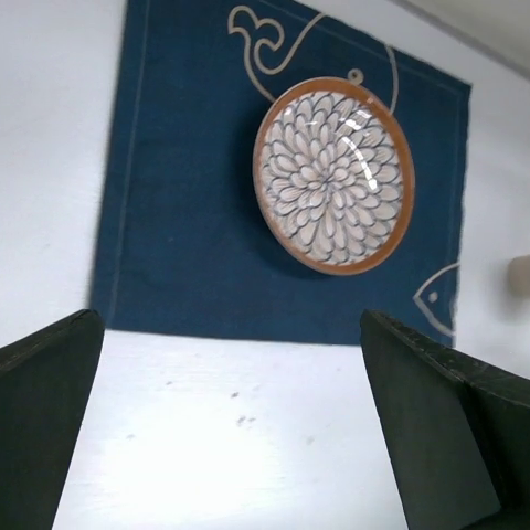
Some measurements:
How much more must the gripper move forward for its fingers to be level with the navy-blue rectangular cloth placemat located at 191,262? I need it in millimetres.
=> 184mm
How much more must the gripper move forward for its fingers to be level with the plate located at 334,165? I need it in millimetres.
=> 311mm
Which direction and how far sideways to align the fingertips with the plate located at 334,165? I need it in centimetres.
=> right: 10.3cm
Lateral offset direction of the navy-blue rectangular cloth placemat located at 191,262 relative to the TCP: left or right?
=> left
